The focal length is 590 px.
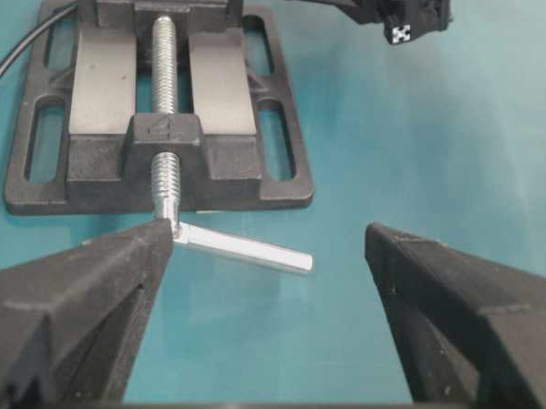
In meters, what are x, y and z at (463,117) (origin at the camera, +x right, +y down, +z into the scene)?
(0.131, -0.060, 0.405)

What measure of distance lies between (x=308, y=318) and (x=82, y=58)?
202mm

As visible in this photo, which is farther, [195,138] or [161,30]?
[161,30]

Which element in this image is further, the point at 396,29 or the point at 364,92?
the point at 364,92

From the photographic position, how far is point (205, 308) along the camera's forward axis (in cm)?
28.5

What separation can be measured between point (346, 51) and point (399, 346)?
33.2cm

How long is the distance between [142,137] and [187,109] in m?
0.088

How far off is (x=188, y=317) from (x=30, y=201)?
102 mm

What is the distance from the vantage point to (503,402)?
91mm

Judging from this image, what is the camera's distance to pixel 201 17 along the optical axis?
372 millimetres

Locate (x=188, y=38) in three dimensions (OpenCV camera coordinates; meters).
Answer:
(-0.055, -0.107, 0.375)

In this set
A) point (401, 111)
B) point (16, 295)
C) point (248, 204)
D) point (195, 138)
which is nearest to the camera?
point (16, 295)

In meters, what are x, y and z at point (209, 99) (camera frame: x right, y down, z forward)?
(-0.037, -0.061, 0.340)

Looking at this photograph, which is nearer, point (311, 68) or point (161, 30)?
point (161, 30)

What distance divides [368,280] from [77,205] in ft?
0.512

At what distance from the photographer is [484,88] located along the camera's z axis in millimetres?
430

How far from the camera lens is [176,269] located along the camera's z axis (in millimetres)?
296

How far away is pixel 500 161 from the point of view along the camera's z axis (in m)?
0.382

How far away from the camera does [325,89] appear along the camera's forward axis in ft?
1.326

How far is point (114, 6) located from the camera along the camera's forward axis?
0.357 m

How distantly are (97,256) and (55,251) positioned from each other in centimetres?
18.7

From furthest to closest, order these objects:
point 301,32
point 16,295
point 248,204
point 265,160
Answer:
point 301,32, point 265,160, point 248,204, point 16,295

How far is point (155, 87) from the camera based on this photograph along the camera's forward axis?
323mm
